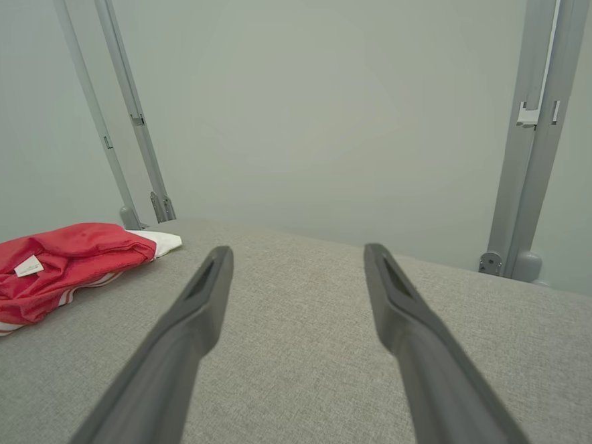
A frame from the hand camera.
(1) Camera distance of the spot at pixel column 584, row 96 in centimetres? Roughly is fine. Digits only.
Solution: 47
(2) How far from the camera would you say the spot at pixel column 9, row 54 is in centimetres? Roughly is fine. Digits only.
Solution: 73
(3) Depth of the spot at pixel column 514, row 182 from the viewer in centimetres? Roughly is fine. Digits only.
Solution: 55
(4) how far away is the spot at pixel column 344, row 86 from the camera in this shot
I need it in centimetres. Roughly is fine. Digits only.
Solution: 64
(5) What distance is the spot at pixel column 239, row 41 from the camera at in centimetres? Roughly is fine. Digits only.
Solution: 72
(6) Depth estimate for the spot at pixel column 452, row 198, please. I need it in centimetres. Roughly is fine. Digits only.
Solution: 61
